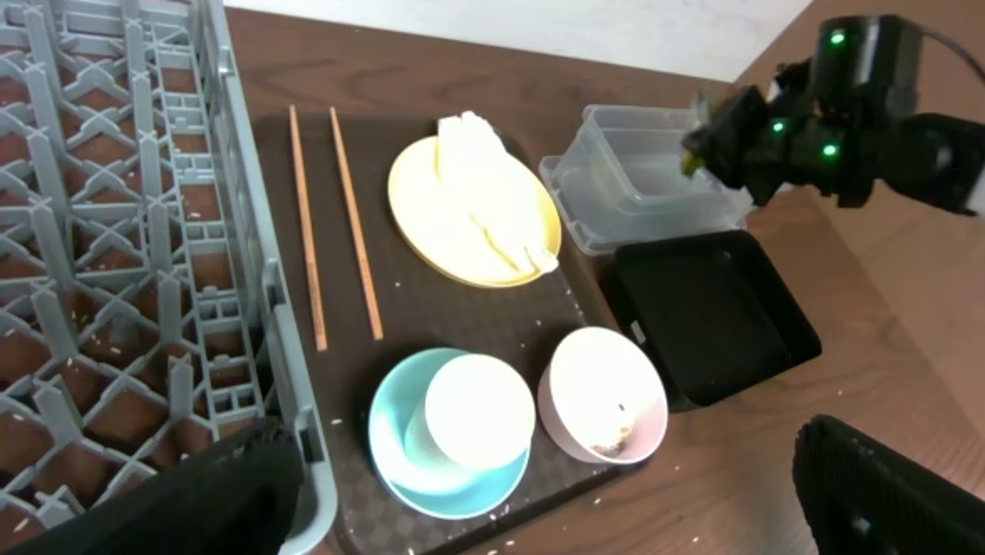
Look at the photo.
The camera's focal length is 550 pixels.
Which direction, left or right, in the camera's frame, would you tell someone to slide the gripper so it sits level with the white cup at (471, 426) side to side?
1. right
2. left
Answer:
2. left
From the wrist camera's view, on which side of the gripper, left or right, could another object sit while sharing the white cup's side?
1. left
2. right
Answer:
1. left
